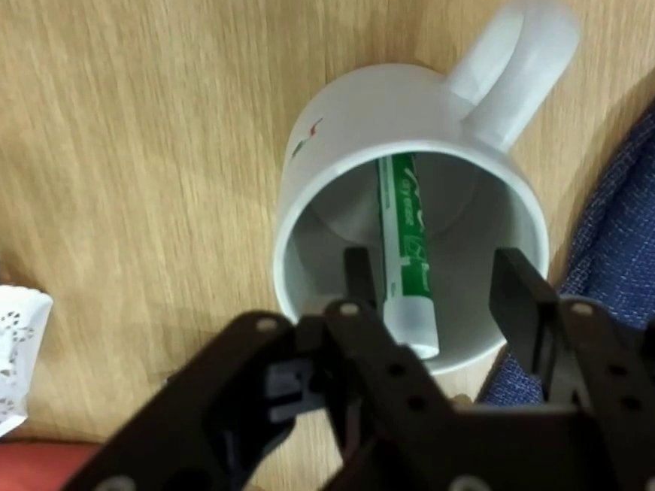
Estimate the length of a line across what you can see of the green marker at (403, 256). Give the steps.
Actual size ~ 1.3 cm
Endpoints: (384, 259), (426, 254)
Apparent size = sqrt((426 - 384)**2 + (259 - 254)**2) = 42 px
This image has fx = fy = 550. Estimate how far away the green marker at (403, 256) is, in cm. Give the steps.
Distance = focal length * actual size / apparent size = 550 * 1.3 / 42 = 17.0 cm
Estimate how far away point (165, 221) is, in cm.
27.2
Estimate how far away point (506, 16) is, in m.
0.180
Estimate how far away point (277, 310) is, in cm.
28.9
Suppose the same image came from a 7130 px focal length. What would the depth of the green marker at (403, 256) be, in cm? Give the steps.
Distance = focal length * actual size / apparent size = 7130 * 1.3 / 42 = 220.7 cm
